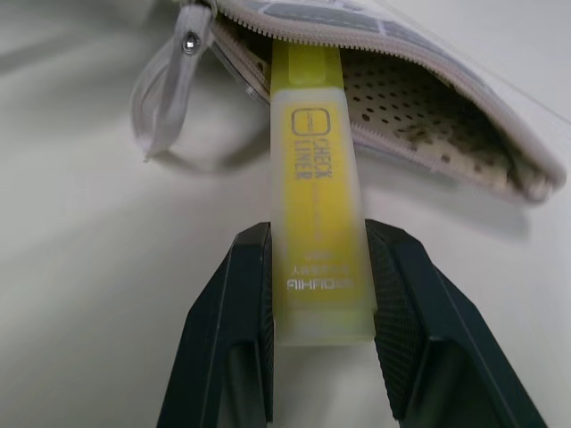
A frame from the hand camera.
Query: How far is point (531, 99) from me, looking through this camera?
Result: 25.5 centimetres or so.
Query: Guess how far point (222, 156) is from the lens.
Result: Close to 15.9 centimetres.
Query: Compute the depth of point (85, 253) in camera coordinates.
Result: Approximately 12.5 centimetres.
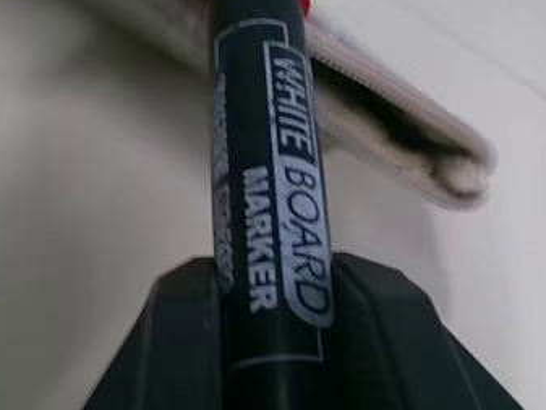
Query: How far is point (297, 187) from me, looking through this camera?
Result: 9.7 centimetres or so.
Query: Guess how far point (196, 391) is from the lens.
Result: Close to 6.2 centimetres.
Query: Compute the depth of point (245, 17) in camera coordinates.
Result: Approximately 11.7 centimetres.
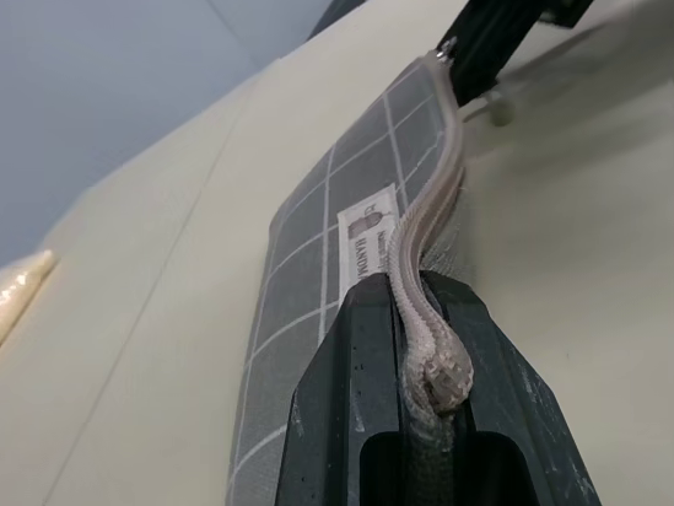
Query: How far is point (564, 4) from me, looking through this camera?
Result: 20.6 centimetres or so.
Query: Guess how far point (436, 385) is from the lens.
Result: Close to 6.0 centimetres.
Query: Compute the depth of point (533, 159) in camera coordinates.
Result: Approximately 20.1 centimetres.
